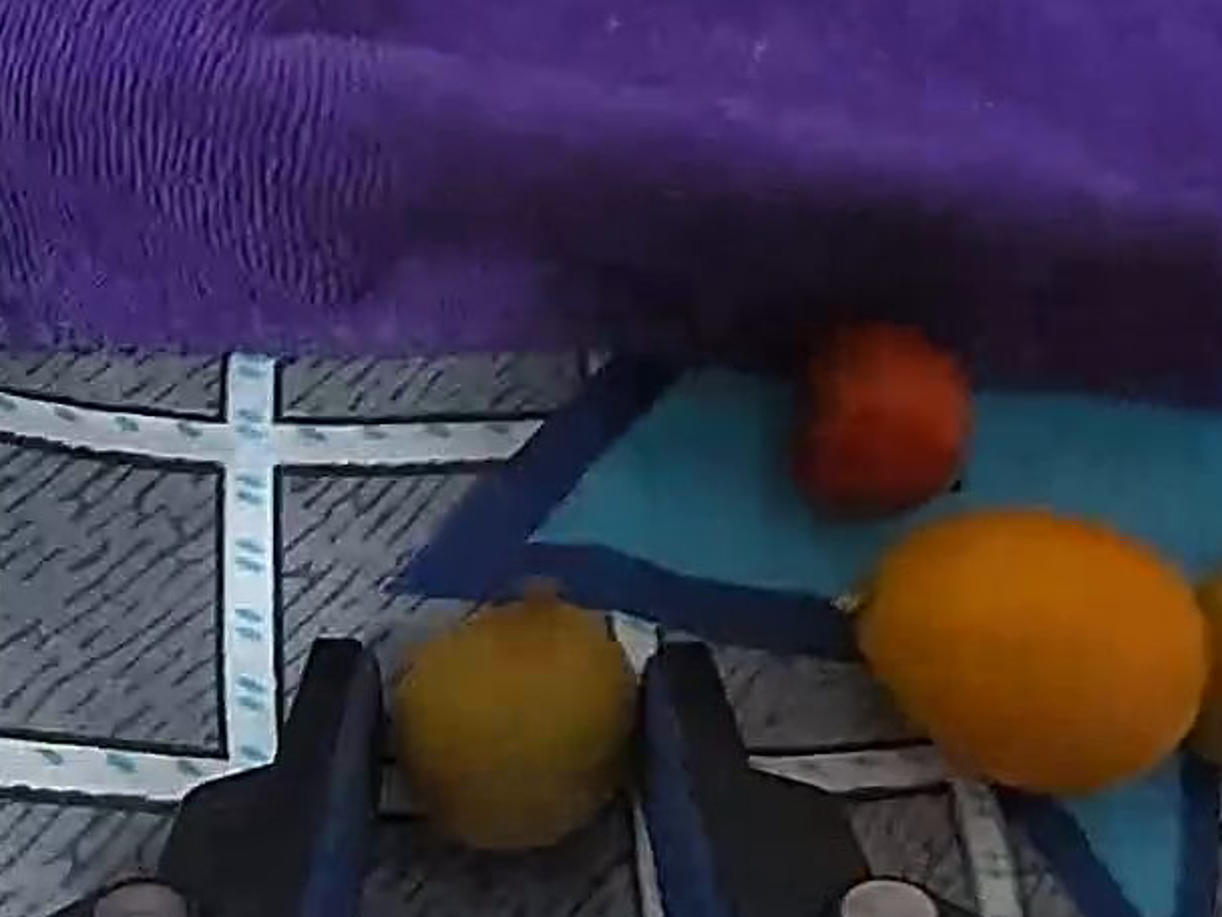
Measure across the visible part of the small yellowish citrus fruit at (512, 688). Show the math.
True size ≈ 2.4 cm
Endpoints: (504, 602), (529, 849)
Size in pixels = sqrt((529 - 504)^2 + (849 - 602)^2) = 248 px
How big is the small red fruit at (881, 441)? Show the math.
True size ≈ 2.2 cm
Endpoints: (871, 514), (899, 327)
Size in pixels = sqrt((899 - 871)^2 + (514 - 327)^2) = 189 px
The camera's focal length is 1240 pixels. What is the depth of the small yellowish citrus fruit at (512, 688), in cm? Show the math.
Distance = focal length * true size / size in pixels = 1240 * 2.4 / 248 = 12.0 cm
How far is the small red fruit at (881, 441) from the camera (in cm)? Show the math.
Distance = focal length * true size / size in pixels = 1240 * 2.2 / 189 = 14.4 cm
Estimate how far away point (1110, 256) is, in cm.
13.6
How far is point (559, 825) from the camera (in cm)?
11.3
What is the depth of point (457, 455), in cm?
14.1
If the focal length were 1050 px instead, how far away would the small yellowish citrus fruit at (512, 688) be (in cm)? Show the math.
Distance = focal length * true size / size in pixels = 1050 * 2.4 / 248 = 10.2 cm
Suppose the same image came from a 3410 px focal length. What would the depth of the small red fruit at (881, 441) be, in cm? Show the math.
Distance = focal length * true size / size in pixels = 3410 * 2.2 / 189 = 39.7 cm
